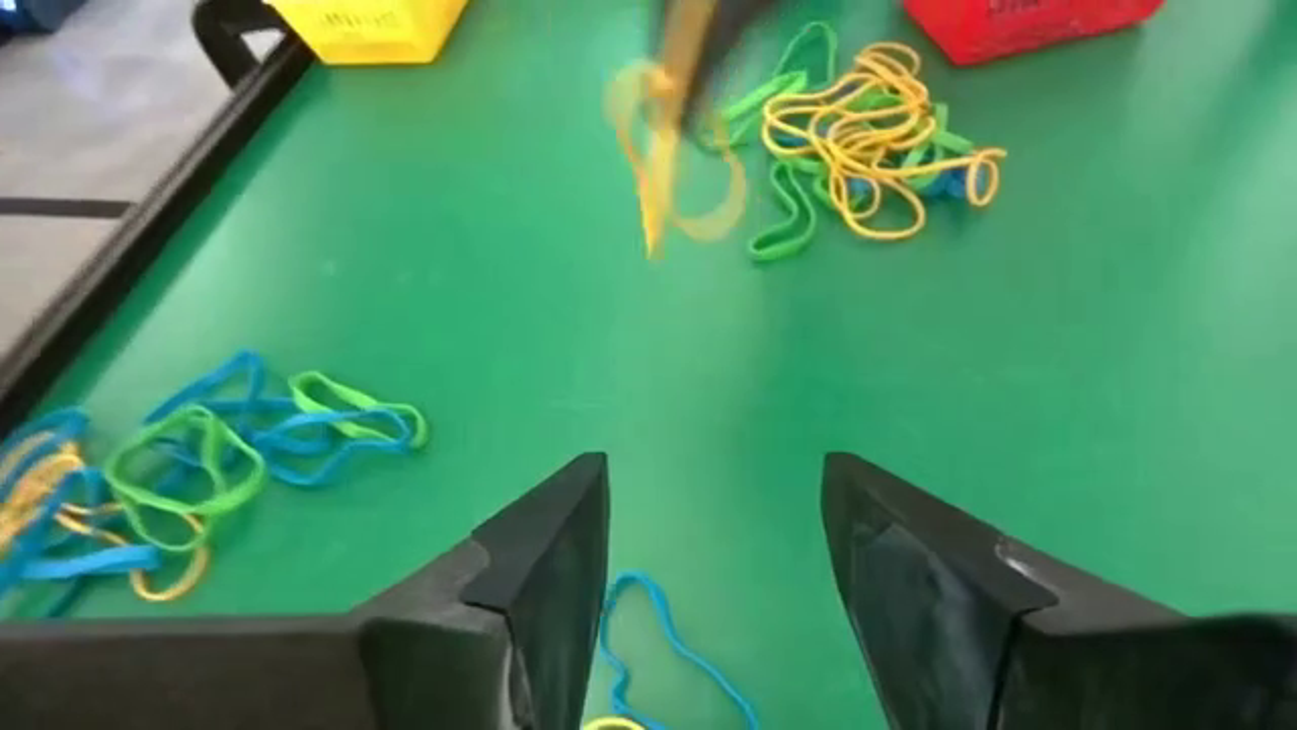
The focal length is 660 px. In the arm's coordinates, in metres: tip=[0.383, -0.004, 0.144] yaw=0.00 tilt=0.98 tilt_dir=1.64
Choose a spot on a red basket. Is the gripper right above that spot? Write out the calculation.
Red basket: pixel (979, 29)
Where the gripper would land: (730, 673)
Offset right in the image ≈ 0.163 m
Offset up in the image ≈ 0.327 m
Image right, in the arm's axes = (cos(yaw), sin(yaw)) = (cos(0.00), sin(0.00)) = (1.000, 0.000)
Image up, in the arm's axes = (-sin(yaw), cos(yaw)) = (0.000, 1.000)
Move = offset right × image right + offset up × image up = 0.163 × (1.000, 0.000) + 0.327 × (0.000, 1.000) = (0.163, 0.327) m
New position = tip + move = (0.383, -0.004) + (0.163, 0.327) = (0.546, 0.323) m
Distance to move = √(0.163² + 0.327²) = 0.365 m
Lined up (within 0.02 m)? 0.365 ≥ 0.02, so no
